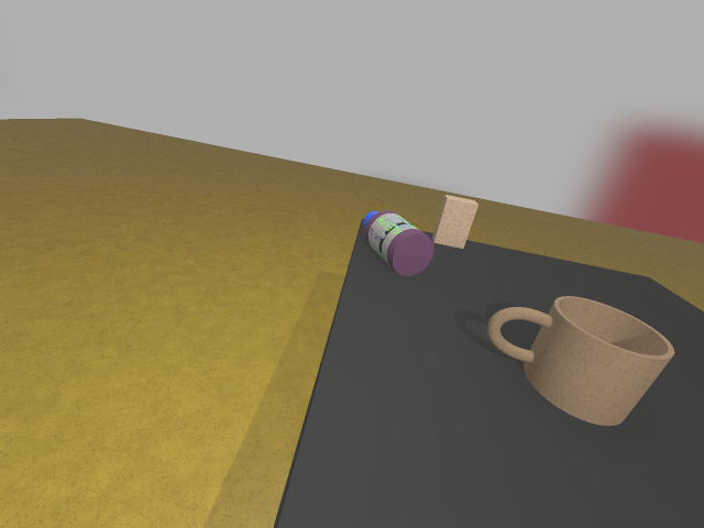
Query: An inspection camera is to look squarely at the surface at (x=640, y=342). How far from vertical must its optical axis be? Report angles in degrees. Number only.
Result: 90
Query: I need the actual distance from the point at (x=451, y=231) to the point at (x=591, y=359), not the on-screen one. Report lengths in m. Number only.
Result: 0.320
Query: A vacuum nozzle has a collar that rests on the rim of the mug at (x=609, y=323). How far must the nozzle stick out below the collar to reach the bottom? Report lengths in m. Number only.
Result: 0.060
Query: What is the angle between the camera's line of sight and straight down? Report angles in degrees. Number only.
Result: 65
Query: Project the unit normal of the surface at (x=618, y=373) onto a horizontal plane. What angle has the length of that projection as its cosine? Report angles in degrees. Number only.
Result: 0
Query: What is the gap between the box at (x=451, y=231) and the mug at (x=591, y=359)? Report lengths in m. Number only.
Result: 0.252
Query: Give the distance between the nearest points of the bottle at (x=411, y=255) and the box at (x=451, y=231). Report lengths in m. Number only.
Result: 0.085
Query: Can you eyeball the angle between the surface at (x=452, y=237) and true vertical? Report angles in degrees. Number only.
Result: 0
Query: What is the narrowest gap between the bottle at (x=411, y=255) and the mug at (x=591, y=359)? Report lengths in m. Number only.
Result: 0.139
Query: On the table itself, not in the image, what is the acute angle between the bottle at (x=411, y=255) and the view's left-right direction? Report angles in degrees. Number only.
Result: 69
